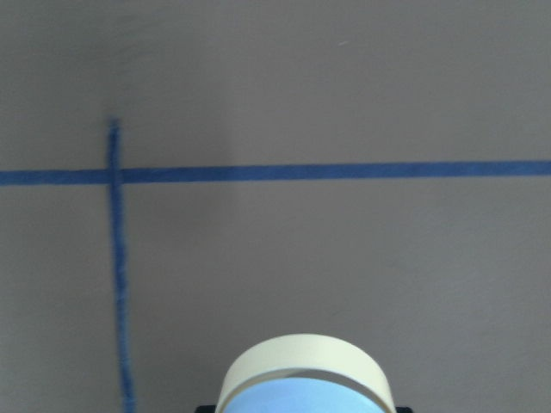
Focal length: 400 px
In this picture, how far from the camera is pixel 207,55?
roughly 25.8 centimeters
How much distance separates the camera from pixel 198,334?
roughly 29.3 centimeters
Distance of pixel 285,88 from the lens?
roughly 26.2 centimeters
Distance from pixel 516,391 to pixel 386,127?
roughly 22.3 centimeters
